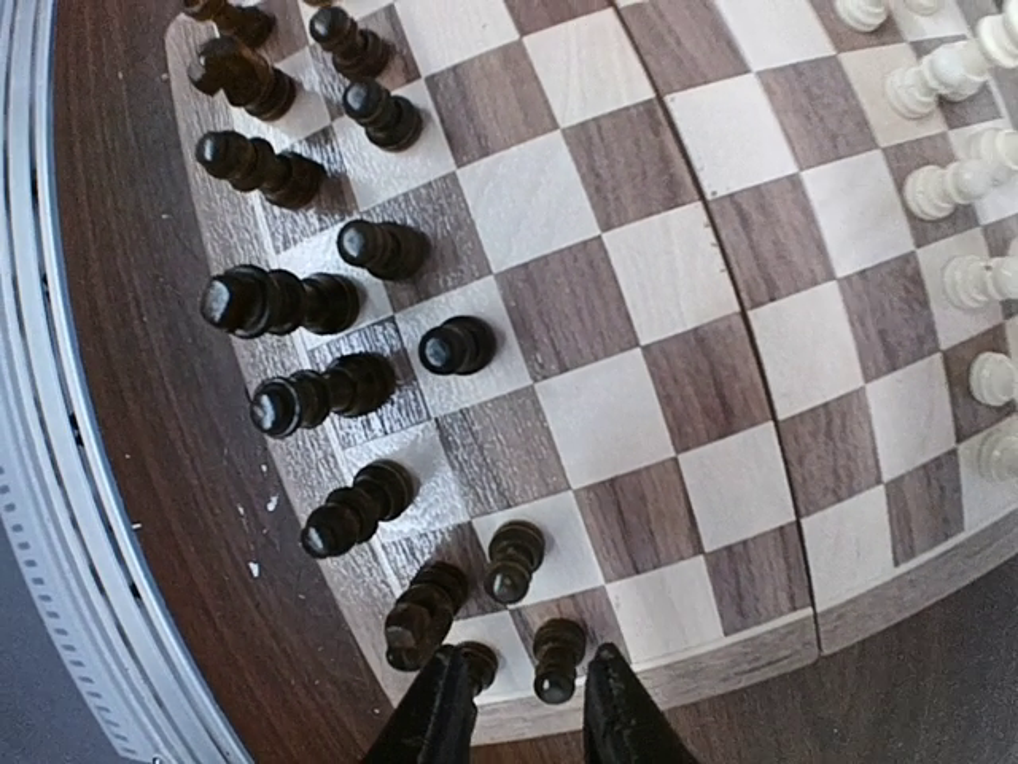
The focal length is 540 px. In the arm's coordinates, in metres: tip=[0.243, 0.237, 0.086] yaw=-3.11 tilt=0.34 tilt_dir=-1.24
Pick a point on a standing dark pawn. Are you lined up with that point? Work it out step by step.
Standing dark pawn: pixel (555, 658)
Where the gripper would land: (542, 572)
Offset right in the picture ≈ 0.004 m
Offset up in the picture ≈ -0.025 m
Picture right, in the arm's axes = (cos(yaw), sin(yaw)) = (cos(-3.11), sin(-3.11)) = (-1.000, -0.032)
Picture up, in the arm's axes = (-sin(yaw), cos(yaw)) = (0.032, -1.000)
Move = offset right · picture right + offset up · picture up = 0.004 · (-1.000, -0.032) + (-0.025) · (0.032, -1.000) = (-0.005, 0.025) m
New position = tip + move = (0.243, 0.237) + (-0.005, 0.025) = (0.238, 0.262) m
Length of the move = √((-0.005)² + 0.025²) = 0.025 m
Lined up (within 0.02 m)? 0.025 ≥ 0.02, so no
